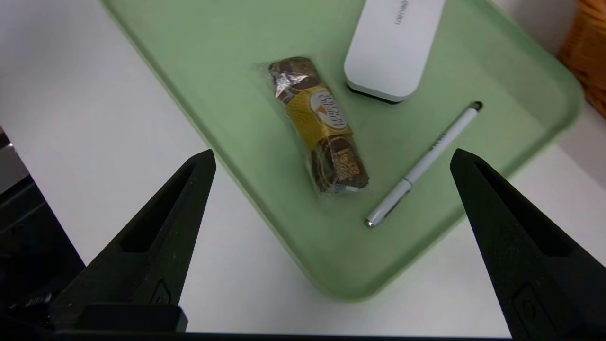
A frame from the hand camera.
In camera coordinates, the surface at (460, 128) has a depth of 25cm.
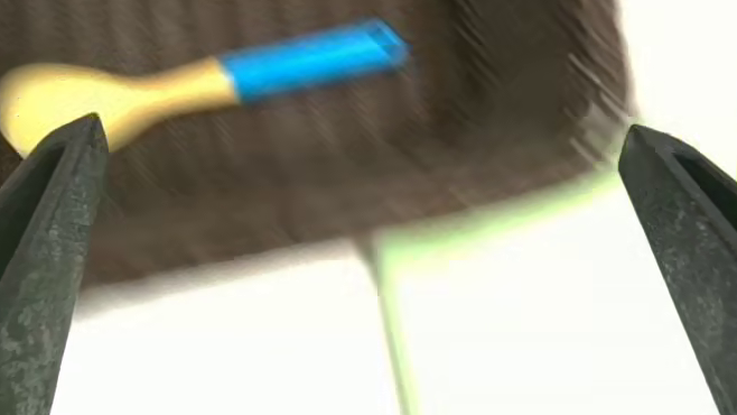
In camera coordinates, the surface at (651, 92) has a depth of 35cm.
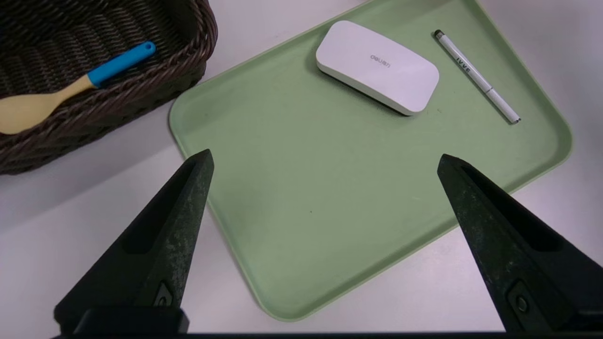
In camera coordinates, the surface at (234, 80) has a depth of 35cm.
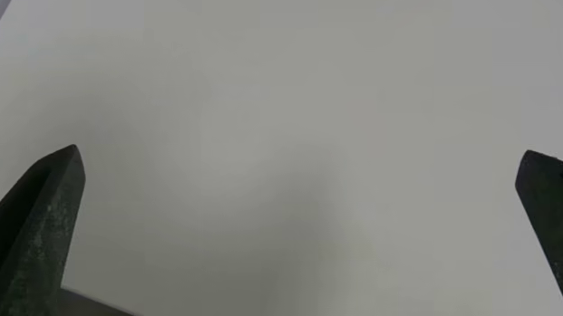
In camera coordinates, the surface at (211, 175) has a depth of 26cm.
